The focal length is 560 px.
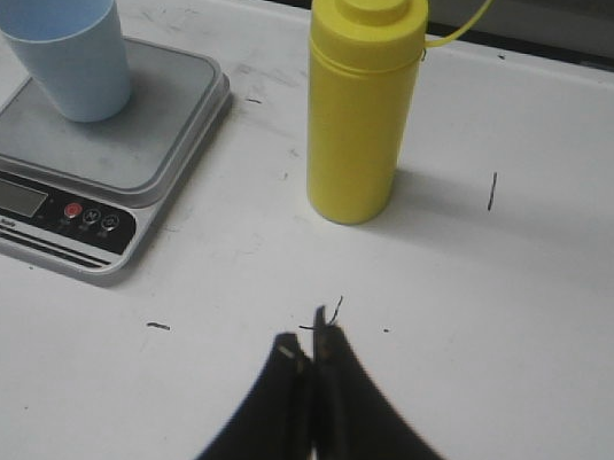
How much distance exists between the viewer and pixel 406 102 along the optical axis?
0.327m

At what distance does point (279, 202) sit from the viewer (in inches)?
16.75

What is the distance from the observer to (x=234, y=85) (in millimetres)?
492

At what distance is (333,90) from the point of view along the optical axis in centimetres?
31.0

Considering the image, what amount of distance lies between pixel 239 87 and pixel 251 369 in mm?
252

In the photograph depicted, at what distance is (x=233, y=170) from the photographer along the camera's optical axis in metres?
0.440

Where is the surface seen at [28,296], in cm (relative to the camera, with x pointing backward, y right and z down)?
(-38.0, -18.6, 4.4)

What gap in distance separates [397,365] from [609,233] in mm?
191

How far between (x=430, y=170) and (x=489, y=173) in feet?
0.148

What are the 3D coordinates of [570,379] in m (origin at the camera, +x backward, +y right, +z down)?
(-0.355, 0.163, 0.092)

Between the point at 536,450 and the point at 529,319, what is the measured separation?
0.272ft

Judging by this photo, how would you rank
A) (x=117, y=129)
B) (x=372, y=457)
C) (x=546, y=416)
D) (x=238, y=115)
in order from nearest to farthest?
1. (x=372, y=457)
2. (x=546, y=416)
3. (x=117, y=129)
4. (x=238, y=115)

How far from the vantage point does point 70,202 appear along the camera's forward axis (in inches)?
15.54

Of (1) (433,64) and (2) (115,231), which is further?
(1) (433,64)

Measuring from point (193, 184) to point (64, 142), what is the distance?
0.095m

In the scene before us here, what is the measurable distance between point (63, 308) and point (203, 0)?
1.107 ft

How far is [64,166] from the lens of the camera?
1.289 feet

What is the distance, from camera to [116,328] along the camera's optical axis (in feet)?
1.209

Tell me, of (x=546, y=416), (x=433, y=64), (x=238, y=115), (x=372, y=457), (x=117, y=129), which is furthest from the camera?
(x=433, y=64)

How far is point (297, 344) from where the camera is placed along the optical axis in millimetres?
104

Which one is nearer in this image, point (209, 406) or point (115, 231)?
point (209, 406)

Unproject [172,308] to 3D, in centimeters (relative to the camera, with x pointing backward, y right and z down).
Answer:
(-37.7, -8.9, 5.2)

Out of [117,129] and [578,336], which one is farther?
[117,129]
